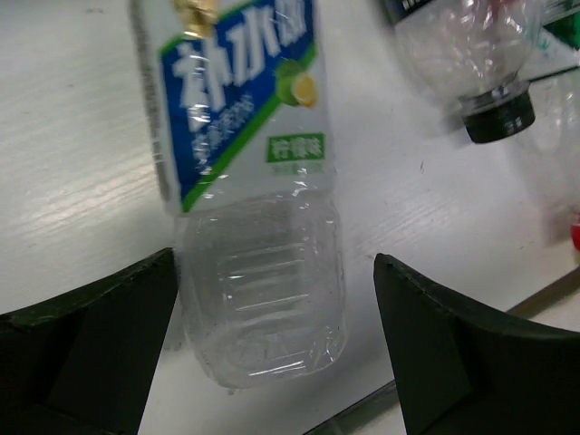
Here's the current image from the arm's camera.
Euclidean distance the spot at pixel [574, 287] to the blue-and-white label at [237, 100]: 25.6 cm.
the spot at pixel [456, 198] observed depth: 21.0 cm.
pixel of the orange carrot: Orange carrot not found.
